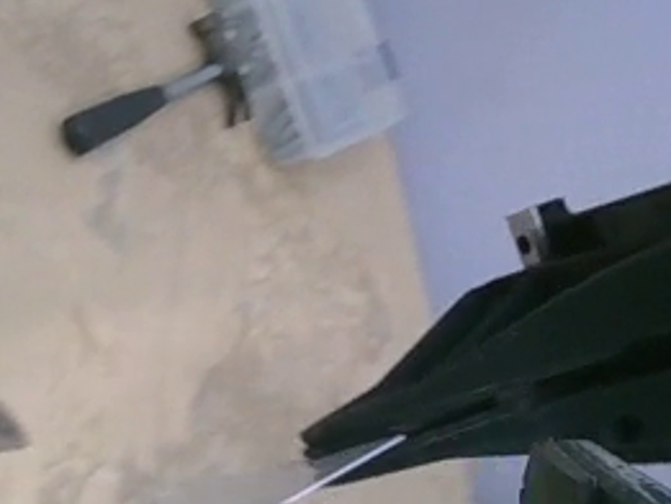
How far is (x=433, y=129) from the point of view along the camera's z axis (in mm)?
889

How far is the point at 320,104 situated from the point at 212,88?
0.225 ft

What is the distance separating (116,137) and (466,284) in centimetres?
38.8

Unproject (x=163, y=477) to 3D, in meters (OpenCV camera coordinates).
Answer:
(-0.082, 0.105, 0.515)

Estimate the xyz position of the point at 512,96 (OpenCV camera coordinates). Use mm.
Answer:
(133, -118, 858)

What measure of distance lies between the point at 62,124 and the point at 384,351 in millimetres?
311

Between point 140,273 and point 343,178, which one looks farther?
point 343,178

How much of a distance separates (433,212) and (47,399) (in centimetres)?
47.5

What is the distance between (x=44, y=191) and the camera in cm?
49.4

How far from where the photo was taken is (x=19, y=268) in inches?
18.40

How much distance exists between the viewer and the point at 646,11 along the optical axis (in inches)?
31.93

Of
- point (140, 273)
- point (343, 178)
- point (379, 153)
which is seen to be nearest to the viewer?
point (140, 273)

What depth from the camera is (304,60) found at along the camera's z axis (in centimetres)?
66.8

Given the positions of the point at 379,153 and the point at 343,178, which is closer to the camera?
the point at 343,178

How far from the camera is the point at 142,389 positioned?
1.702 ft

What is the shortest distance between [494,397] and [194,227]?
33.0 cm

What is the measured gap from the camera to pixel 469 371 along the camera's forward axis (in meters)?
0.287

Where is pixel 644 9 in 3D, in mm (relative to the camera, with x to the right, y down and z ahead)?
(219, -174, 812)

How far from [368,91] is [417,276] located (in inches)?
6.40

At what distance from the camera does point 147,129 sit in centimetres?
57.6

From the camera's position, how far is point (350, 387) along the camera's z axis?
69.5 cm

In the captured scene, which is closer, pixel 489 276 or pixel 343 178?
pixel 343 178

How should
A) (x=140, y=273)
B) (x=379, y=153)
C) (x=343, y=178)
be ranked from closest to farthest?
(x=140, y=273)
(x=343, y=178)
(x=379, y=153)
